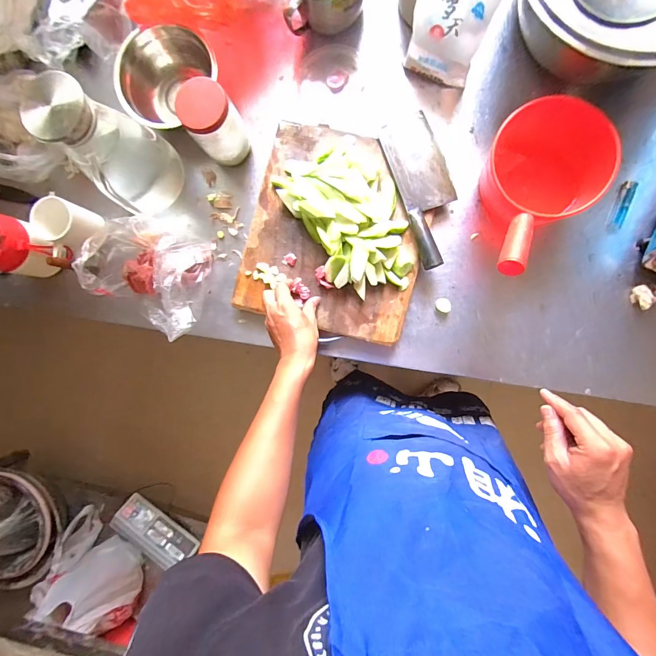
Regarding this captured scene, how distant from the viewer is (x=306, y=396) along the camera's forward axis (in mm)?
1351

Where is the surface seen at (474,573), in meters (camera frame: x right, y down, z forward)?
(0.109, 0.182, 0.254)

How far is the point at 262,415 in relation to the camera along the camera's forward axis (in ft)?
1.584

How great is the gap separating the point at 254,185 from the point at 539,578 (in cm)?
67.9

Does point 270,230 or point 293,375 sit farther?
point 270,230

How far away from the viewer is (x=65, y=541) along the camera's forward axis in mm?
1229

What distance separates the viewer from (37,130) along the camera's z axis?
441mm

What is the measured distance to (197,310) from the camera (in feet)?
2.147

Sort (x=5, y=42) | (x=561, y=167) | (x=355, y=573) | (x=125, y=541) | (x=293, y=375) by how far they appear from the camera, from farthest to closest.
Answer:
(x=125, y=541), (x=5, y=42), (x=561, y=167), (x=293, y=375), (x=355, y=573)

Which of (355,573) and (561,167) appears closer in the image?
(355,573)

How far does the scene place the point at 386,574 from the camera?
25.2 centimetres

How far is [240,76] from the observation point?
0.716m

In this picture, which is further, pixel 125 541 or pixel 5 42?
pixel 125 541

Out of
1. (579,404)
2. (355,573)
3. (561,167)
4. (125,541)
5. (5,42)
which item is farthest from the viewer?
(579,404)

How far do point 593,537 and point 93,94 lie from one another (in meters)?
1.129

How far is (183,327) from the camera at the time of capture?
2.089ft

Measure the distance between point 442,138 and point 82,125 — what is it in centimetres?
56.7

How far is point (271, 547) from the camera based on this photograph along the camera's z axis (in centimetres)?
40.8

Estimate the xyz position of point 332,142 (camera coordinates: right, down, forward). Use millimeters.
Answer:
(8, -329, 608)

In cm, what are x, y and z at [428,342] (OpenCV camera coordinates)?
(18.5, 2.6, 62.9)

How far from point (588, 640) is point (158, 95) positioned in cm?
91.9

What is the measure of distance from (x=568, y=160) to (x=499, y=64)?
21.8 cm

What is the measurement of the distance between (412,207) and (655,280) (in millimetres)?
416
